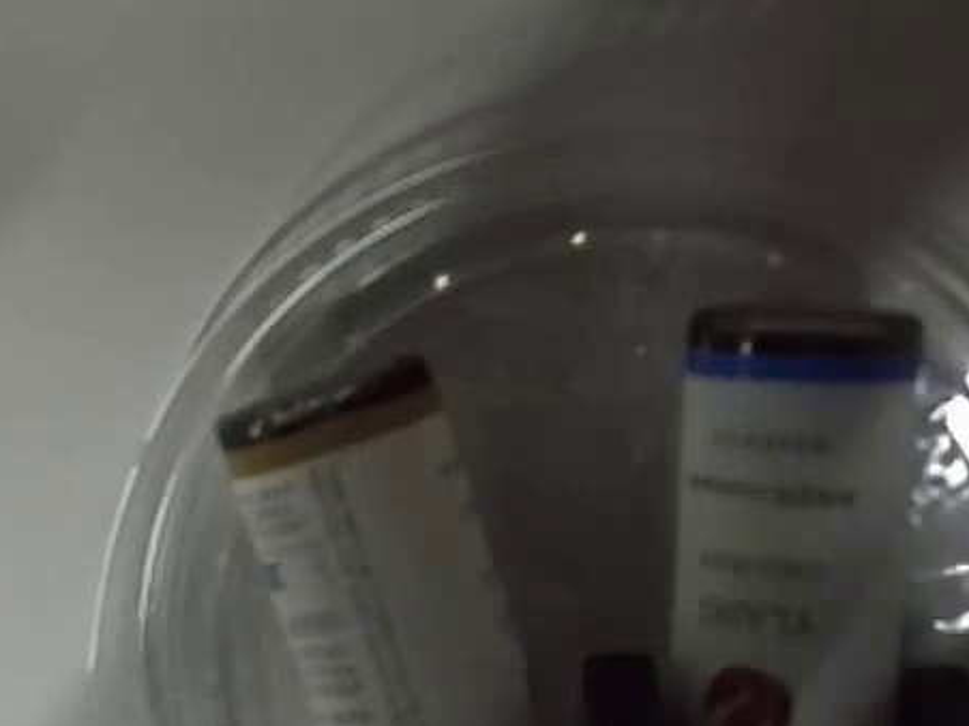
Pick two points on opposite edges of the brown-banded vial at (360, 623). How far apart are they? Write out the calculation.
True size: about 2.4 cm
Opposite edges: (285, 646), (497, 584)
Size in the image = sqrt((497 - 285)^2 + (646 - 584)^2) = 221 px
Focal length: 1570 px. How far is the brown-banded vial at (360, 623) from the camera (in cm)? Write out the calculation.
Depth = focal length * true size / size in the image = 1570 * 2.4 / 221 = 17.0 cm
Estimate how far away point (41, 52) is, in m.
0.180
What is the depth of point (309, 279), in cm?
18.3
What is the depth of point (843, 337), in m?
0.145
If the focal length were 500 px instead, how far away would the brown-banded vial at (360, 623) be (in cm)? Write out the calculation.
Depth = focal length * true size / size in the image = 500 * 2.4 / 221 = 5.4 cm
